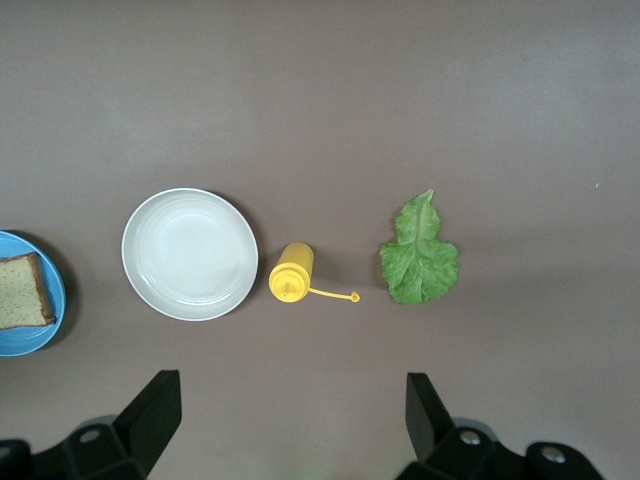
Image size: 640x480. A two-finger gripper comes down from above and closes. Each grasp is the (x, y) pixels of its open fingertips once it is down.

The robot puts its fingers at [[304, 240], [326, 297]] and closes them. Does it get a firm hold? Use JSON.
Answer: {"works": false, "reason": "slips"}

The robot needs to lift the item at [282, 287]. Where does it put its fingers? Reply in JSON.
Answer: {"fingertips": [[263, 268], [322, 286]]}

